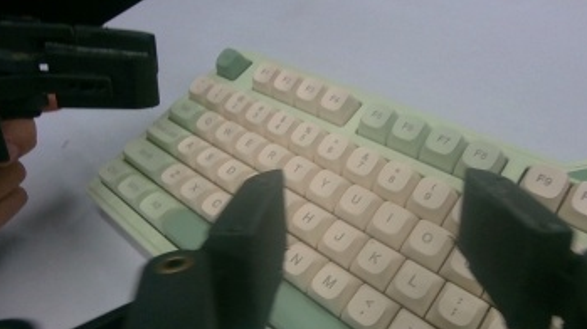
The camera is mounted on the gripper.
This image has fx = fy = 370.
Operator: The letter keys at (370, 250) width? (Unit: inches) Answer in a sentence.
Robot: To grasp the letter keys at (370, 250), the gripper must open about 0.6 inches.
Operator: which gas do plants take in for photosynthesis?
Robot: carbon dioxide
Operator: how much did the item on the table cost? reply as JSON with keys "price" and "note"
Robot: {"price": null, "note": "can't tell the price from a photo"}
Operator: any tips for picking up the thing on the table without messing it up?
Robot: Grip the case edges, don't press the keycaps.
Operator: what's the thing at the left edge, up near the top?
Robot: It's a black mechanical part, maybe another gripper, with a hand right below it.
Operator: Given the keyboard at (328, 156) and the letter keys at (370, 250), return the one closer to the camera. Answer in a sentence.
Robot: Between the keyboard at (328, 156) and the letter keys at (370, 250), the one that comes first in depth is the letter keys.
